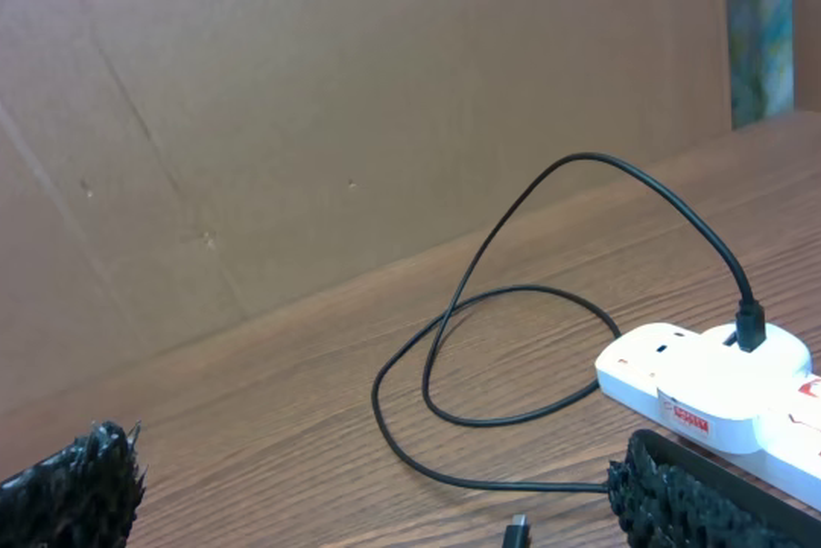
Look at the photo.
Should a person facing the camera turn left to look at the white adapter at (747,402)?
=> yes
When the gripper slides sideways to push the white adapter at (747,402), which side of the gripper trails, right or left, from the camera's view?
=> left
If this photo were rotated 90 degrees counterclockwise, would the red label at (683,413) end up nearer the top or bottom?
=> top
